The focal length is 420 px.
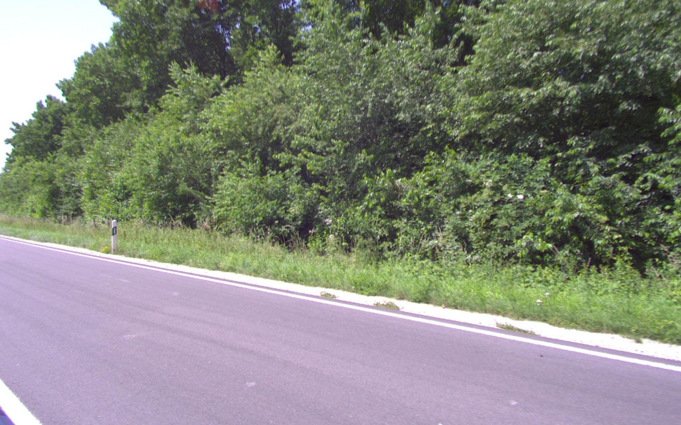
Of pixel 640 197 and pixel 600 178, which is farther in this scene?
pixel 600 178

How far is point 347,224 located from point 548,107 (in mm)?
6298

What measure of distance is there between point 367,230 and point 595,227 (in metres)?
5.47

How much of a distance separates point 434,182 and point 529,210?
163 inches

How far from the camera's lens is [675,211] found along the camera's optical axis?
30.6 feet

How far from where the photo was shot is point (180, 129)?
22.4 meters

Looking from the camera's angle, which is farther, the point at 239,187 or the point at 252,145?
the point at 252,145

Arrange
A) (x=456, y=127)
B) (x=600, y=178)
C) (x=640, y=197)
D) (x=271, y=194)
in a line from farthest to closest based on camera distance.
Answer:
(x=271, y=194) → (x=456, y=127) → (x=600, y=178) → (x=640, y=197)

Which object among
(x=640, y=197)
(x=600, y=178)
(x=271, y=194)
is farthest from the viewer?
(x=271, y=194)

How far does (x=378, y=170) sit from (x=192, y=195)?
7.54 m

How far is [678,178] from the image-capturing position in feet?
27.6

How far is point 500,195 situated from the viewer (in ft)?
31.3

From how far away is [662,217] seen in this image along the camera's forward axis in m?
8.76

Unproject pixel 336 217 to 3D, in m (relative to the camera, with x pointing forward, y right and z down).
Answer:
(13.74, -0.12, 0.16)

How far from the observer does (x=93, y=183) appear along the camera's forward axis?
25138mm

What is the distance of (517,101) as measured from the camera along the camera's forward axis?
10.7 metres

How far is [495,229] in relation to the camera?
1031 centimetres

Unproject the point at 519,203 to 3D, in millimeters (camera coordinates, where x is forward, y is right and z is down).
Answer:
(10054, 4162, -212)

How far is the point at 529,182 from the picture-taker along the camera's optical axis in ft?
30.6

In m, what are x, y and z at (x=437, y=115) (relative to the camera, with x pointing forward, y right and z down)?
(12.92, 2.95, -2.89)

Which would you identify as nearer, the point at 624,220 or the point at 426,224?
the point at 624,220

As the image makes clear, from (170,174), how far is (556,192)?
15.9 m

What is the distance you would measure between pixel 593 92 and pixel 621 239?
319 cm
